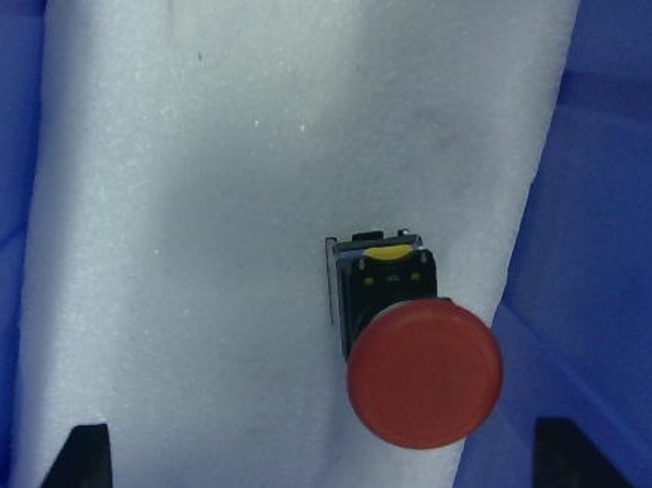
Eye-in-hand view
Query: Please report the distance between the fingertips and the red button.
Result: 0.031 m
